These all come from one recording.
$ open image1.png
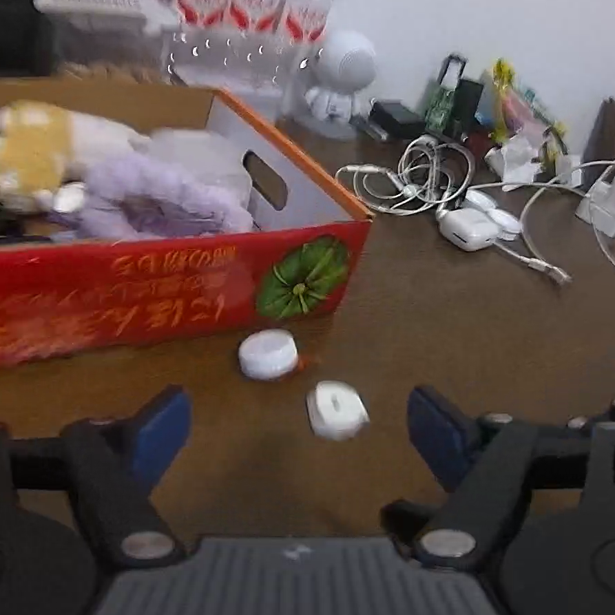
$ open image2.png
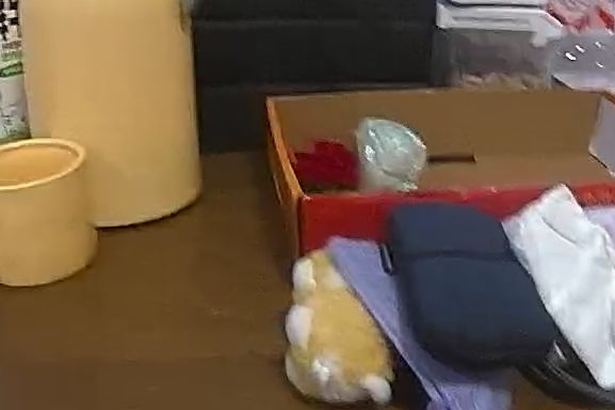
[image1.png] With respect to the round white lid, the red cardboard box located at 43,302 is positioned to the left in the frame.
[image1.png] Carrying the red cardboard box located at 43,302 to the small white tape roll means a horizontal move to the right in the frame.
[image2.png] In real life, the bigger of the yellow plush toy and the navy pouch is the navy pouch.
